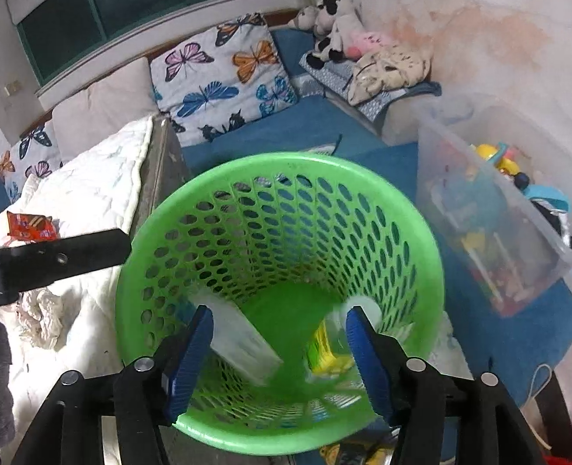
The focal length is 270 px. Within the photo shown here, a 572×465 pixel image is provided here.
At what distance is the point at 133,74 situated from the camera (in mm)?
877

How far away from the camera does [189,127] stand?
1.02 meters

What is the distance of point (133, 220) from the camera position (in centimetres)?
28.0

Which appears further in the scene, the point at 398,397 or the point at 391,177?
the point at 391,177

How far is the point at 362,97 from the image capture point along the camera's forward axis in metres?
0.75

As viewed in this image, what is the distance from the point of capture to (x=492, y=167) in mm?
304

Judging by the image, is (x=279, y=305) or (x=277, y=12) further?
(x=277, y=12)

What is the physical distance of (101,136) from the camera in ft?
3.07

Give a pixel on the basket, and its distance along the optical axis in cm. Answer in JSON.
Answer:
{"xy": [277, 170], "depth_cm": 28.7}

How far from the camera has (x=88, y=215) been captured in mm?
303

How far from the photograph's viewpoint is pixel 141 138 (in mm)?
435

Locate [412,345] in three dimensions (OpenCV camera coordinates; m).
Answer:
(0.086, 0.075, 0.156)

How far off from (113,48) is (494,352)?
238.1cm

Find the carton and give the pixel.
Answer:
(240,336)

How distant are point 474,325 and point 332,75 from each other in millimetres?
1003

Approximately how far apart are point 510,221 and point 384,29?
0.92m

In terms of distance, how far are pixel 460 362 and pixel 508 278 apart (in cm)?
16.8

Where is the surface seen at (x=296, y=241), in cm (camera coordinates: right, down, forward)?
(1.4, 1.1, 36.1)

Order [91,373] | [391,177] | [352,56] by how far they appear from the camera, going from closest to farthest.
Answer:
1. [91,373]
2. [391,177]
3. [352,56]
